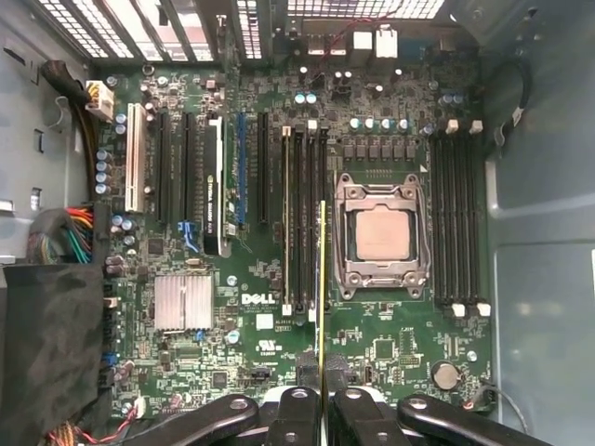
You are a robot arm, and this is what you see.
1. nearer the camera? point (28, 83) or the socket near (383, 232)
Pretty sure it's point (28, 83).
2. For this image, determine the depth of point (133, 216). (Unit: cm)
It's 29.7 cm away.
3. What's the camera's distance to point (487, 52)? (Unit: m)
Estimated at 0.285 m.
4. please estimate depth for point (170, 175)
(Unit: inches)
11.8 in, roughly.
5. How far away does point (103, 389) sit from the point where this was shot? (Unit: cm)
It's roughly 27.7 cm from the lens.
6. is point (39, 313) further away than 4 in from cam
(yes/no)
yes
